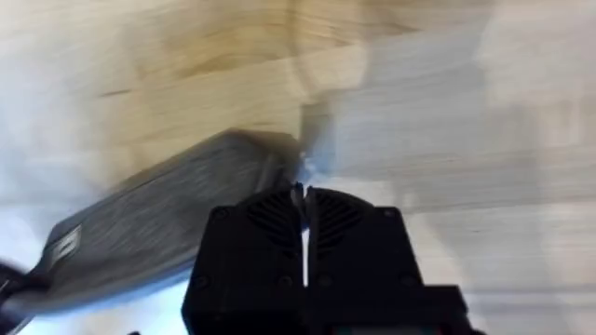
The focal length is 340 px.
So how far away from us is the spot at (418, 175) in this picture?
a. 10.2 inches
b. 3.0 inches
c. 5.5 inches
a

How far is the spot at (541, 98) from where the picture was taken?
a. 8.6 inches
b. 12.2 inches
a

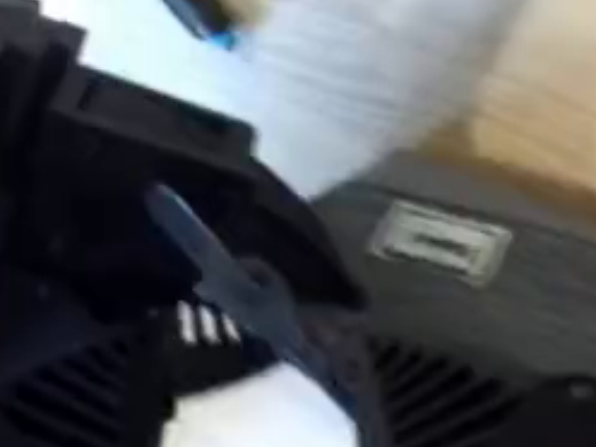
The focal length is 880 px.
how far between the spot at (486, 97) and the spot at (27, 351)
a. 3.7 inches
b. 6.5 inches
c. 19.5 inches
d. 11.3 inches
b

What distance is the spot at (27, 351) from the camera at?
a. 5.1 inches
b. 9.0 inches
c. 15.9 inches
b

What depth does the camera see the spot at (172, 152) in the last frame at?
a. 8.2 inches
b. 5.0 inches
a

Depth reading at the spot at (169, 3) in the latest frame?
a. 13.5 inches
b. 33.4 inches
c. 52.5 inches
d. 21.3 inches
a

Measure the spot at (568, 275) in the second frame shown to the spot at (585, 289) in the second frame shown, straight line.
0.3 inches

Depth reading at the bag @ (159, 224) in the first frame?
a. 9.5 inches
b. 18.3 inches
a

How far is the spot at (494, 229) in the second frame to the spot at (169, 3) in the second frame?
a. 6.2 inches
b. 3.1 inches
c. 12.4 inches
a

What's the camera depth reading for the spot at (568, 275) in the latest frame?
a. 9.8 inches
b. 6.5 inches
a

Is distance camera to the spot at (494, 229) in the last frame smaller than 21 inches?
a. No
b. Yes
b

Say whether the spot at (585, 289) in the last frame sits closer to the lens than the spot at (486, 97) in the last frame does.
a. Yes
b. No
a

